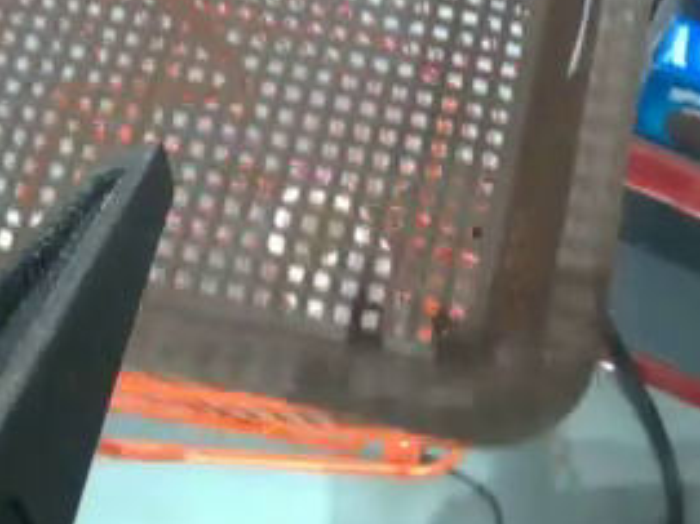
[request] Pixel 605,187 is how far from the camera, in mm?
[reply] 261 mm
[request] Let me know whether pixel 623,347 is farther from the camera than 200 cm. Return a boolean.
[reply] false
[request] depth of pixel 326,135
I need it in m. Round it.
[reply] 0.35 m
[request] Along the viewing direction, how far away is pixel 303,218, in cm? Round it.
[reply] 34 cm
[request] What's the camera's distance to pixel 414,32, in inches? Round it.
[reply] 14 in
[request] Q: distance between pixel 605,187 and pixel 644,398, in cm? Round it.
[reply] 89 cm
